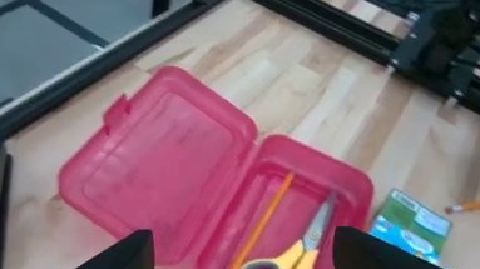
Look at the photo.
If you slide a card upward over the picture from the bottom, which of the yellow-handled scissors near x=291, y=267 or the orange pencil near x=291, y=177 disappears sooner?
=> the yellow-handled scissors
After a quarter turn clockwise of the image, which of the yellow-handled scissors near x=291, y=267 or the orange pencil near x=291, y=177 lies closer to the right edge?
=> the orange pencil
